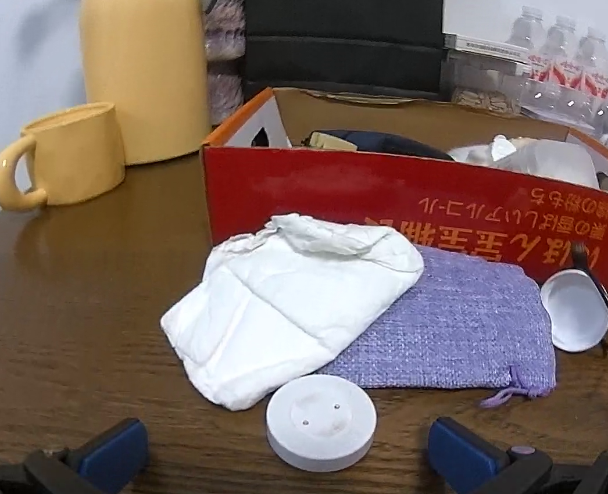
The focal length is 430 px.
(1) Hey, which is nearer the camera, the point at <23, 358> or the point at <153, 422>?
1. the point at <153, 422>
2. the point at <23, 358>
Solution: 1
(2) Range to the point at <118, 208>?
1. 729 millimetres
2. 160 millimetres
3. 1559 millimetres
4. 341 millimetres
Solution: 4
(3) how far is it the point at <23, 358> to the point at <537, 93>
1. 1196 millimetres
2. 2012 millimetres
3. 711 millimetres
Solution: 3
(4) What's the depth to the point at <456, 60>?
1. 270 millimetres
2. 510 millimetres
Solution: 2
